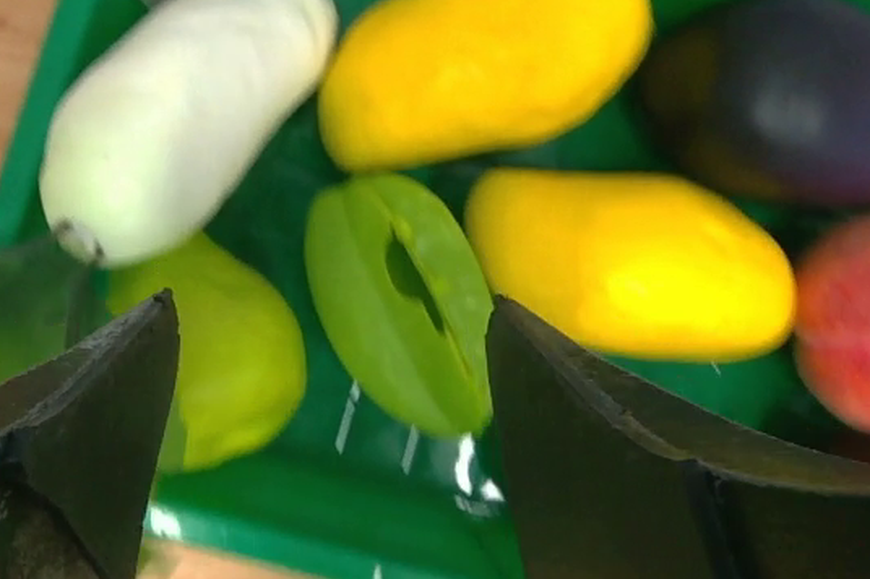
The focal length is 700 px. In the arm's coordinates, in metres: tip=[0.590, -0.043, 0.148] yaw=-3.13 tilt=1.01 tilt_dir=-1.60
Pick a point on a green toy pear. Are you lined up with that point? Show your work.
Green toy pear: at (239, 352)
Going straight down, the gripper lands at: (315, 310)
Gap right in the picture ≈ -0.024 m
Gap up in the picture ≈ -0.013 m
Picture right, in the arm's axes = (cos(yaw), sin(yaw)) = (cos(-3.13), sin(-3.13)) = (-1.000, -0.012)
Picture up, in the arm's axes = (-sin(yaw), cos(yaw)) = (0.012, -1.000)
Move = gap right · picture right + gap up · picture up = -0.024 · (-1.000, -0.012) + (-0.013) · (0.012, -1.000) = (0.024, 0.013) m
New position = tip + move = (0.590, -0.043) + (0.024, 0.013) = (0.614, -0.030) m
Distance to move = √(0.024² + 0.013²) = 0.027 m
Lined up (within 0.02 m)? 0.027 ≥ 0.02, so no
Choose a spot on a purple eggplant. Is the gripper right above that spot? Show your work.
Purple eggplant: at (823, 101)
Going straight down, the gripper lands at: (315, 310)
Gap right in the picture ≈ 0.157 m
Gap up in the picture ≈ 0.066 m
Picture right, in the arm's axes = (cos(yaw), sin(yaw)) = (cos(-3.13), sin(-3.13)) = (-1.000, -0.012)
Picture up, in the arm's axes = (-sin(yaw), cos(yaw)) = (0.012, -1.000)
Move = gap right · picture right + gap up · picture up = 0.157 · (-1.000, -0.012) + 0.066 · (0.012, -1.000) = (-0.156, -0.068) m
New position = tip + move = (0.590, -0.043) + (-0.156, -0.068) = (0.434, -0.111) m
Distance to move = √((-0.156)² + (-0.068)²) = 0.170 m
Lined up (within 0.02 m)? 0.170 ≥ 0.02, so no
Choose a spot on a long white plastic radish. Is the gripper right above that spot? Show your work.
Long white plastic radish: at (182, 109)
Going straight down, the gripper lands at: (315, 310)
Gap right in the picture ≈ -0.039 m
Gap up in the picture ≈ 0.054 m
Picture right, in the arm's axes = (cos(yaw), sin(yaw)) = (cos(-3.13), sin(-3.13)) = (-1.000, -0.012)
Picture up, in the arm's axes = (-sin(yaw), cos(yaw)) = (0.012, -1.000)
Move = gap right · picture right + gap up · picture up = -0.039 · (-1.000, -0.012) + 0.054 · (0.012, -1.000) = (0.040, -0.054) m
New position = tip + move = (0.590, -0.043) + (0.040, -0.054) = (0.630, -0.097) m
Distance to move = √(0.040² + (-0.054)²) = 0.067 m
Lined up (within 0.02 m)? 0.067 ≥ 0.02, so no
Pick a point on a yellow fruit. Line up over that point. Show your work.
Yellow fruit: at (482, 60)
Going straight down, the gripper lands at: (315, 310)
Gap right in the picture ≈ 0.052 m
Gap up in the picture ≈ 0.079 m
Picture right, in the arm's axes = (cos(yaw), sin(yaw)) = (cos(-3.13), sin(-3.13)) = (-1.000, -0.012)
Picture up, in the arm's axes = (-sin(yaw), cos(yaw)) = (0.012, -1.000)
Move = gap right · picture right + gap up · picture up = 0.052 · (-1.000, -0.012) + 0.079 · (0.012, -1.000) = (-0.051, -0.080) m
New position = tip + move = (0.590, -0.043) + (-0.051, -0.080) = (0.539, -0.123) m
Distance to move = √((-0.051)² + (-0.080)²) = 0.095 m
Lined up before the move (within 0.02 m)? 0.095 ≥ 0.02, so no
